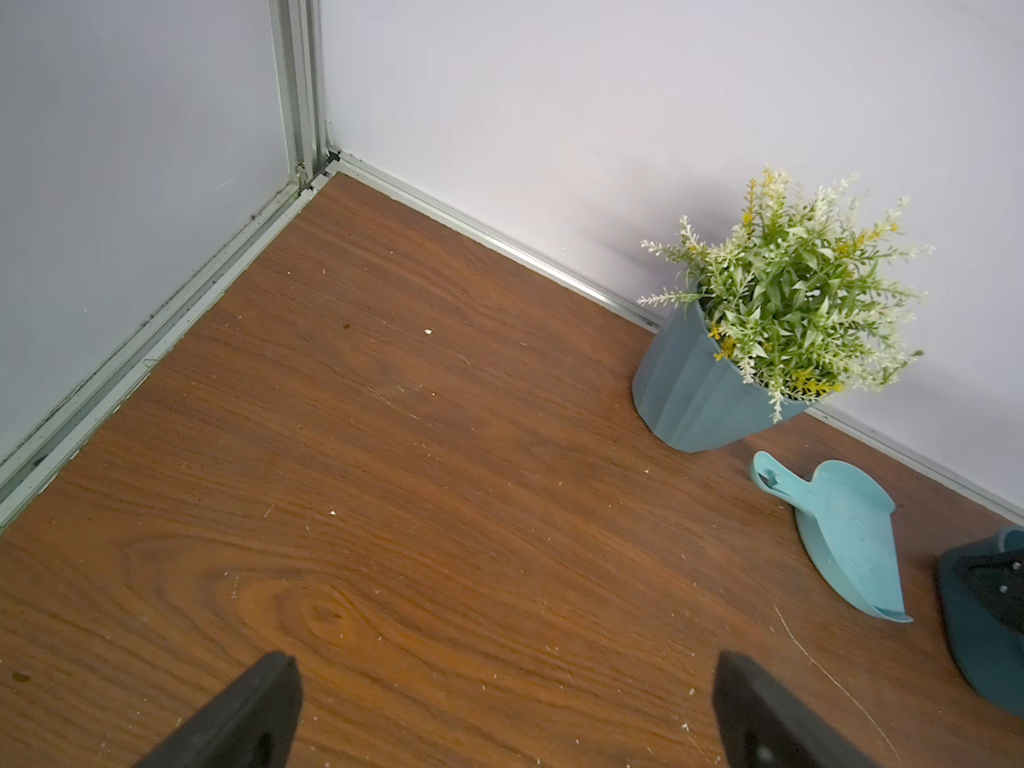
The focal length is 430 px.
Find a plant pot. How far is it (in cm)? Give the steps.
Position in the image: (701, 409)
Edges: (654, 340), (733, 441)
Apparent span = √((733 - 654)² + (441 - 340)²) = 128 px
Real span ≈ 11.2 cm
Distance = focal length × real span / apparent span = 430 × 11.2 / 128 = 37.6 cm
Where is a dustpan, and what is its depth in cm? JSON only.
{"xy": [842, 505], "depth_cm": 45.0}
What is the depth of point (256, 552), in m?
0.28
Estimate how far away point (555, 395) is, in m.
0.41
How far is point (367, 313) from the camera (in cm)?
39.5
